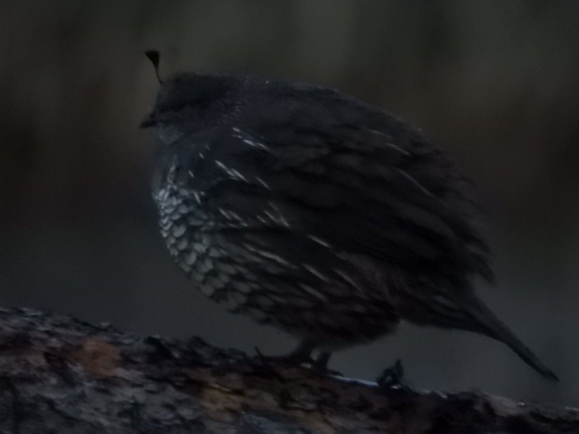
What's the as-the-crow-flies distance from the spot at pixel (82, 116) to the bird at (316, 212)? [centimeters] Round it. 21
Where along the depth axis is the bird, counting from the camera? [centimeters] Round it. 60
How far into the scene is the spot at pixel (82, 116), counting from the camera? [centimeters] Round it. 75
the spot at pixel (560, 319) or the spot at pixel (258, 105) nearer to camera spot at pixel (258, 105)
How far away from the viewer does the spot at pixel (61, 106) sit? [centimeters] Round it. 76
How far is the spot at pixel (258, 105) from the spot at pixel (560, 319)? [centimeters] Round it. 24
